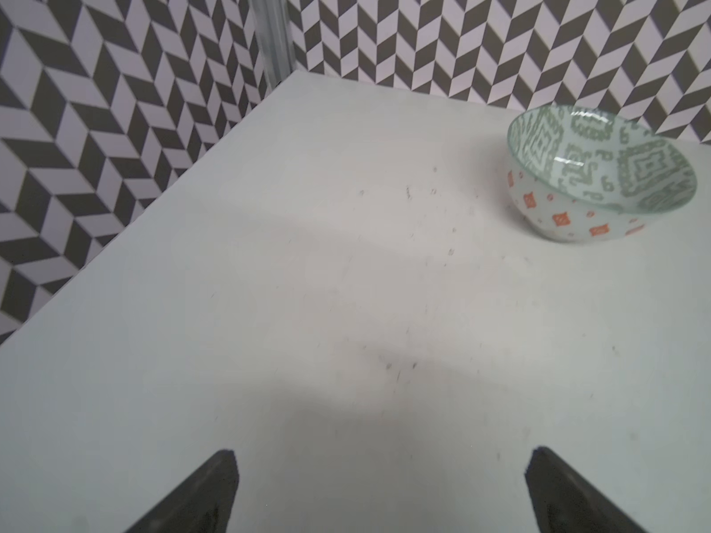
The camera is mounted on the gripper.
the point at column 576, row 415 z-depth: 0.16 metres
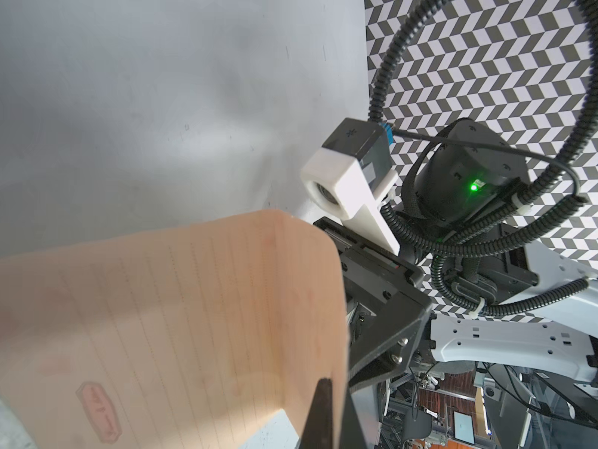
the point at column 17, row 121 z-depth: 0.10 metres
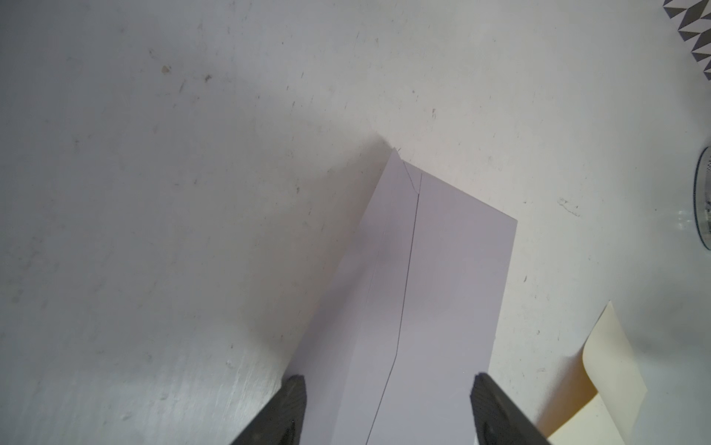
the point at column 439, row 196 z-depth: 0.16 metres
